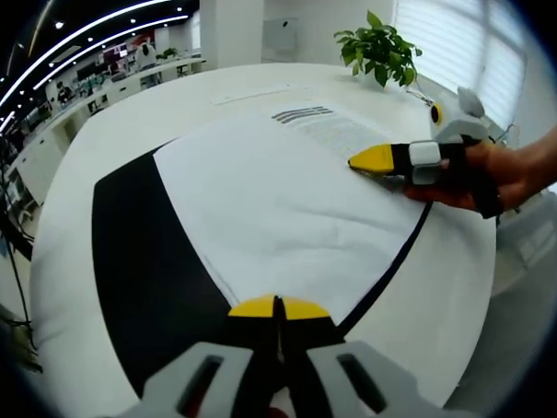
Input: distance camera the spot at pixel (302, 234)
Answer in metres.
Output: About 0.155 metres
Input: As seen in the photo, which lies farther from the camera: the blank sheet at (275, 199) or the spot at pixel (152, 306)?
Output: The blank sheet at (275, 199)
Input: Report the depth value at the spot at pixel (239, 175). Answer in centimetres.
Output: About 20.1 centimetres
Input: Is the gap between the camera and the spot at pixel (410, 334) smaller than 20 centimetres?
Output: Yes
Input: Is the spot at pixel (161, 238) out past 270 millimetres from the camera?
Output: No
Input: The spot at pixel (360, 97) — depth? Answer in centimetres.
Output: About 48.6 centimetres
